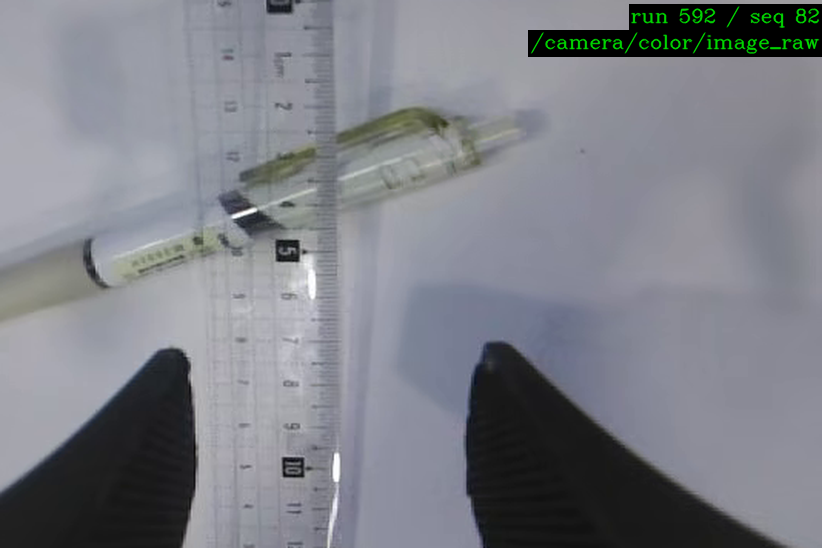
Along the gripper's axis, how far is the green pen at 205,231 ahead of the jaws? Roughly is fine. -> 4 cm.
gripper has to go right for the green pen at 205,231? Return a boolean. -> False
